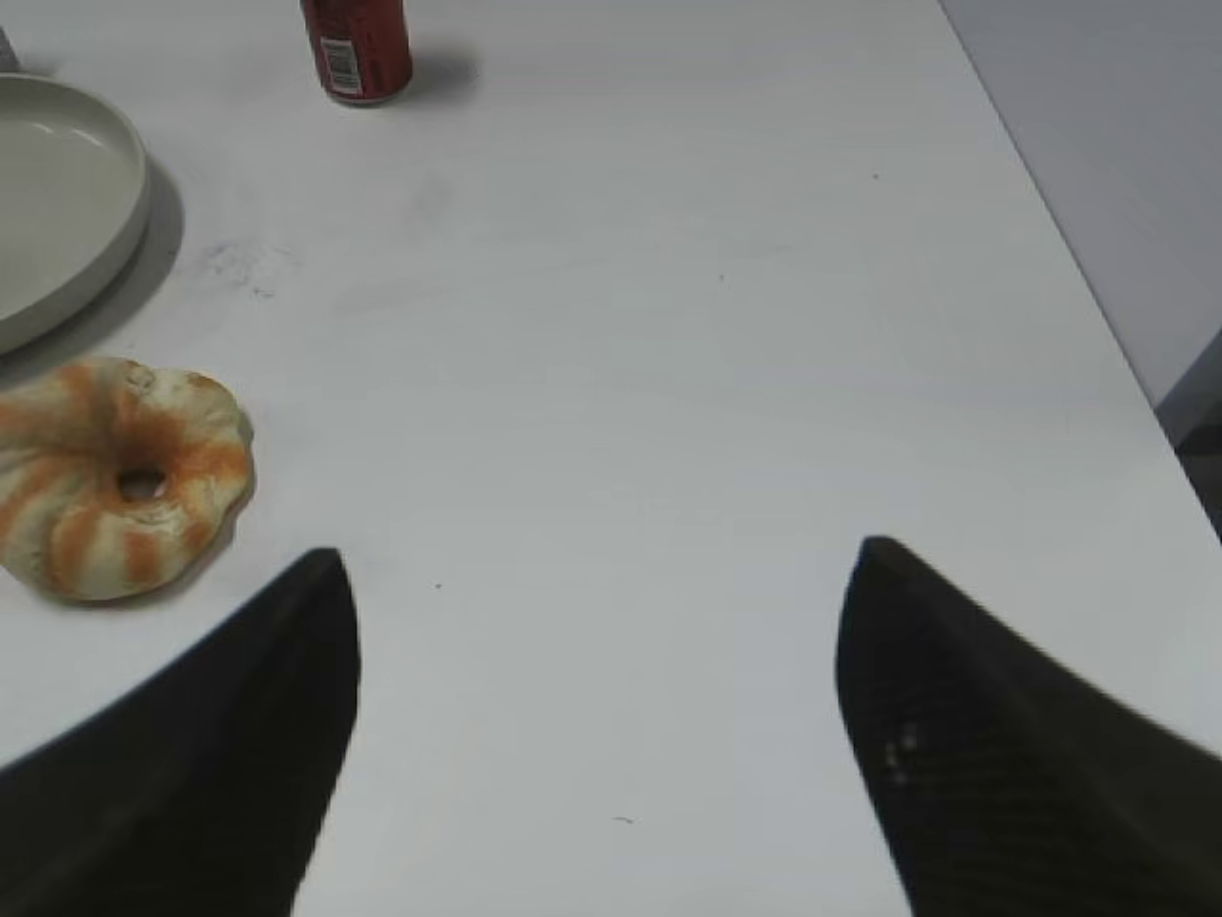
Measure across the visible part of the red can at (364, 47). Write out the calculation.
True size ≈ 5.6 cm
Endpoints: (313, 57), (409, 40)
Size in pixels = √((409 − 313)² + (57 − 40)²) = 97 px
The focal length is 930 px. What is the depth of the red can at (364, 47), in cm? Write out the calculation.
Depth = focal length × true size ÷ size in pixels = 930 × 5.6 ÷ 97 = 53.7 cm
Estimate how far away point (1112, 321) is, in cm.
43.2
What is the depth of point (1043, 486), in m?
0.378
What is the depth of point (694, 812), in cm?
31.4
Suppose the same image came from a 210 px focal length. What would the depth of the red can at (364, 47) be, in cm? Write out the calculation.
Depth = focal length × true size ÷ size in pixels = 210 × 5.6 ÷ 97 = 12.1 cm
